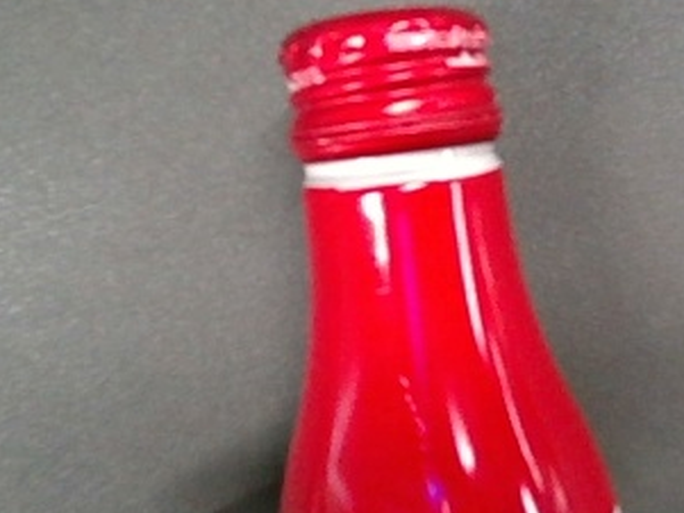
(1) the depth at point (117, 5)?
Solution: 14.2 cm
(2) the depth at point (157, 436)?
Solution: 14.9 cm
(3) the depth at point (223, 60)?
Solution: 14.1 cm
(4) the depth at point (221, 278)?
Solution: 14.5 cm
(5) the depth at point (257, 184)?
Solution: 14.3 cm
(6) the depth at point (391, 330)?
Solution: 11.6 cm
